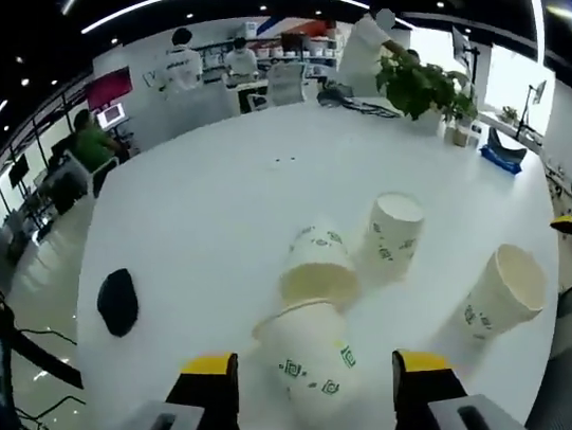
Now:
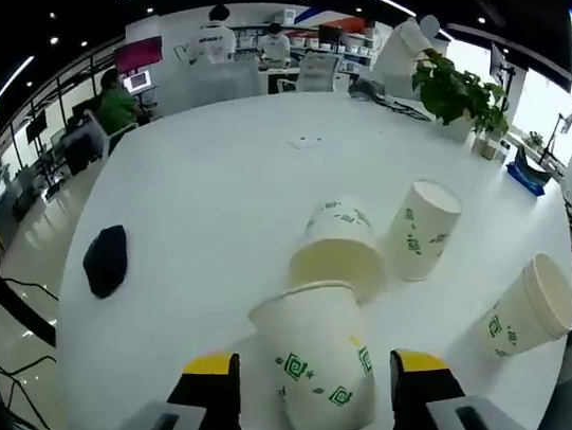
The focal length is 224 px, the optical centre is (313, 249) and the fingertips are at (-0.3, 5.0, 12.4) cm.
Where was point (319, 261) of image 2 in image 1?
[302, 280]
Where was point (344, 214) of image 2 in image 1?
[318, 238]
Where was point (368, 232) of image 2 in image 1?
[341, 250]
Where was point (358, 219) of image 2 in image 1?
[331, 241]
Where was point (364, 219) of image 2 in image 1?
[336, 239]
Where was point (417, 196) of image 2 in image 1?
[380, 212]
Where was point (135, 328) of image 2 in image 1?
[154, 359]
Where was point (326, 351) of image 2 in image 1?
[316, 354]
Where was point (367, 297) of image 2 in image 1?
[347, 305]
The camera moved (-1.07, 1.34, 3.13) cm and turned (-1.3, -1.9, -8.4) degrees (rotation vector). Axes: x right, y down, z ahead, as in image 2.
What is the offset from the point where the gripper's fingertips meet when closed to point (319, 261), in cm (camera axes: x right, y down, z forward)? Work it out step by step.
Match in image 1: (302, 280)
Lens distortion: small
Without the rotation = (302, 280) rotated by (1.3, 1.9, 8.4) degrees = (305, 273)
Disparity in x = 305 - 319 = -14 px
Pixels from centre = 305 - 313 = -8 px
Depth = (focal length · move right - pixels from centre · move ahead) / disparity = (224 · (-1.07) - (-8) · 3.13) / (-14) = (-239.68 - (-25.04)) / (-14) = -214.64 / (-14) = 15.3 cm
Right of the camera = (x - centre x) · depth / focal length = (319 - 313) · 15.3 / 224 = 0.4 cm
Down from the camera = (y - centre y) · depth / focal length = (261 - 249) · 15.3 / 224 = 0.8 cm
Offset = (right, down, depth) - fingertips = (0.4, 0.8, 15.3) - (-0.3, 5.0, 12.4) = (0.7, -4.2, 2.9) cm
Is that point where the fingertips would close? no
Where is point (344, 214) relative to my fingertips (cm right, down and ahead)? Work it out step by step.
Match in image 1: (318, 238)
Lens distortion: small
Without the rotation = (318, 238) rotated by (1.3, 1.9, 8.4) degrees = (327, 234)
Disparity in y = 234 - 214 = 20 px
Pixels from centre = 234 - 249 = -15 px
Depth = (focal length · move down - pixels from centre · move ahead) / disparity = (224 · 1.34 - (-15) · 3.13) / 20 = (300.16 - (-46.95)) / 20 = 347.11 / 20 = 17.4 cm
Right of the camera = (x - centre x) · depth / focal length = (344 - 313) · 17.4 / 224 = 2.4 cm
Down from the camera = (y - centre y) · depth / focal length = (214 - 249) · 17.4 / 224 = -2.7 cm
Offset = (right, down, depth) - fingertips = (2.4, -2.7, 17.4) - (-0.3, 5.0, 12.4) = (2.7, -7.7, 5.0) cm
Is that point where the fingertips would close? no
